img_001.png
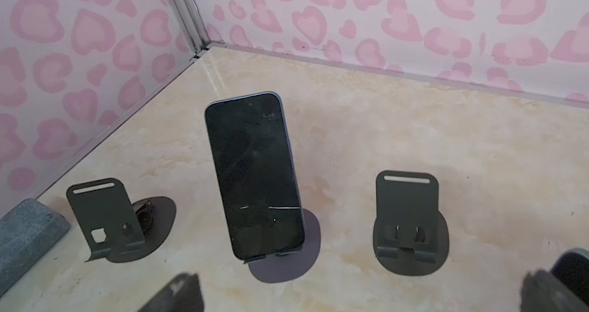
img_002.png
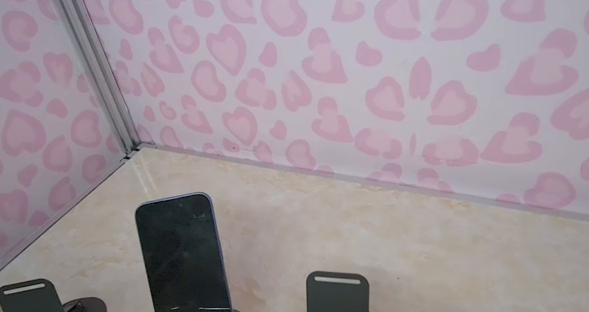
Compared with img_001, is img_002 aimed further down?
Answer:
no
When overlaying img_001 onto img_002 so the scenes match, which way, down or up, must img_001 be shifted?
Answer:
down
